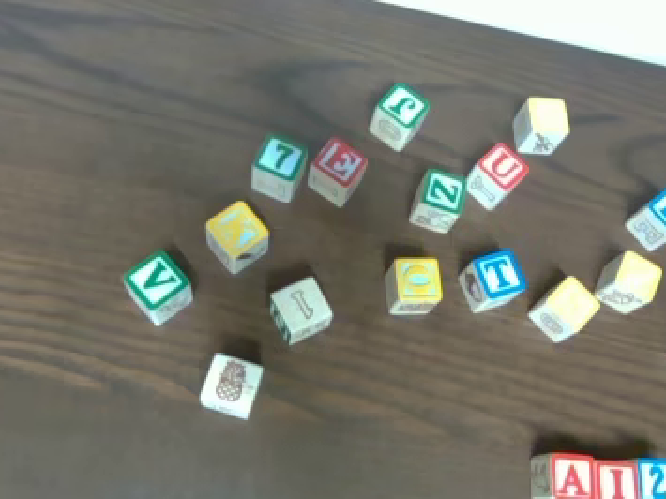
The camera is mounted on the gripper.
Query: To swap the places of the cube located at (498, 171) and the block located at (302, 314), which way in the image must the block located at (302, 314) move, left or right?
Options: left | right
Result: right
Query: If this photo were printed on clear film and viewed from the back, would the block located at (302, 314) be on the left or right of the cube located at (498, 171)?
Options: right | left
Result: right
